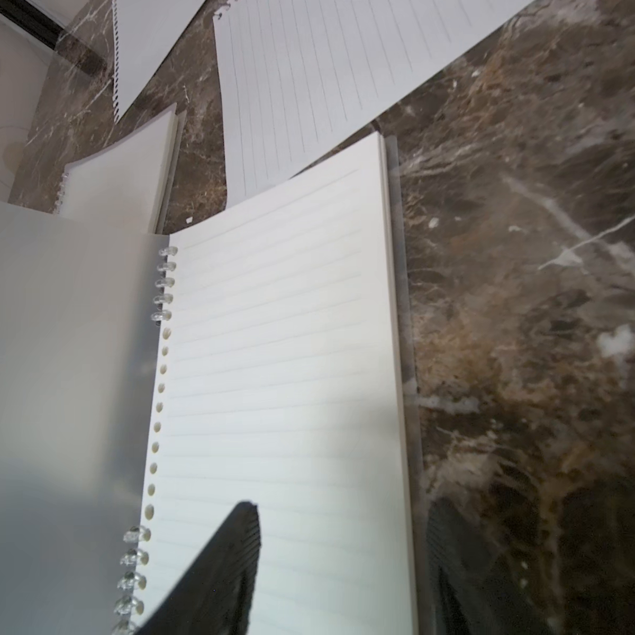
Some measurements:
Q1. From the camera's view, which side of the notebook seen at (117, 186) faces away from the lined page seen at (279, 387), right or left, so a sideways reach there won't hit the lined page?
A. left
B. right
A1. A

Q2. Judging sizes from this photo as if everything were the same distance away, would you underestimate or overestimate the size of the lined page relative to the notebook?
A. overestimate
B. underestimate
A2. A

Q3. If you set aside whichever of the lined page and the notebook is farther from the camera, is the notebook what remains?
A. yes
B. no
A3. B

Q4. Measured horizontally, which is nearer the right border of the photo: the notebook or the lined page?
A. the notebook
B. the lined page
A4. B

